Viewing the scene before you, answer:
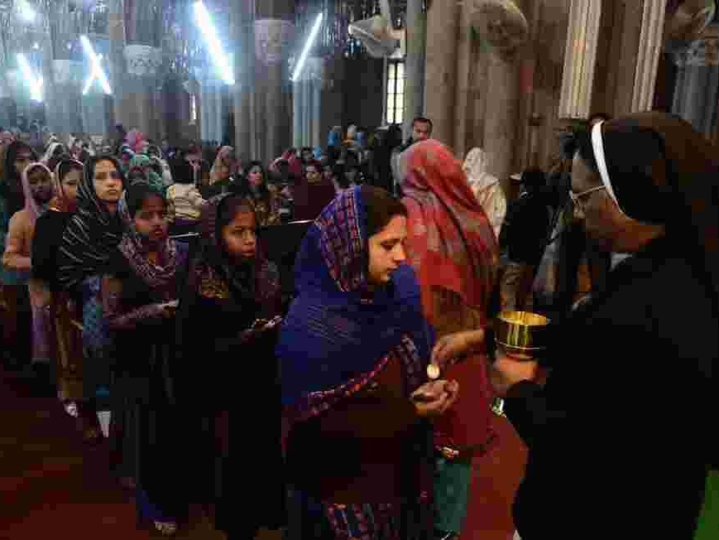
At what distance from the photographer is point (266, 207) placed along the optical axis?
15.3ft

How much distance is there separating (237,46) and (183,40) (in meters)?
3.82

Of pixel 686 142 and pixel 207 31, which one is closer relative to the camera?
pixel 686 142

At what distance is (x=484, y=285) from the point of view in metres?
2.26

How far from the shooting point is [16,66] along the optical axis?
25.5 metres

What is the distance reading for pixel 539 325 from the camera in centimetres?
117

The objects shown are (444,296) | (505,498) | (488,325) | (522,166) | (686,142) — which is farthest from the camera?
(522,166)

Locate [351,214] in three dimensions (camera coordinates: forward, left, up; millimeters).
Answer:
(1499, 22, 146)

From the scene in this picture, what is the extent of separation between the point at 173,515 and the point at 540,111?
18.9 ft

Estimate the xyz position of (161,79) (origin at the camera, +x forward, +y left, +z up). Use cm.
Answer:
(1284, 454, 436)

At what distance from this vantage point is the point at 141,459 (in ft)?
8.22

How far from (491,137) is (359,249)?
5.63 m

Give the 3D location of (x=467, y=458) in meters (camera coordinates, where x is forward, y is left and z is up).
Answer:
(2.07, -0.40, -0.69)

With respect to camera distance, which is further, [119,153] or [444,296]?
[119,153]

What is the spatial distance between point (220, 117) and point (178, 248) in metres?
19.3

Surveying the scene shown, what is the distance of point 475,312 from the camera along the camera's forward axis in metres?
2.24

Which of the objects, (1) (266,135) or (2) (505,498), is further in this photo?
(1) (266,135)

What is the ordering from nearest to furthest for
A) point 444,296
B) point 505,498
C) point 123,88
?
1. point 444,296
2. point 505,498
3. point 123,88

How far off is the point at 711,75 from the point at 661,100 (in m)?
1.33

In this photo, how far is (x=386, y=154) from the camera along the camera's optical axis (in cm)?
871

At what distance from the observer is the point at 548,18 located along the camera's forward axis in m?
6.34

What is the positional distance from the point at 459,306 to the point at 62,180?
2613 millimetres

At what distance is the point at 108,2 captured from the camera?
42.7ft
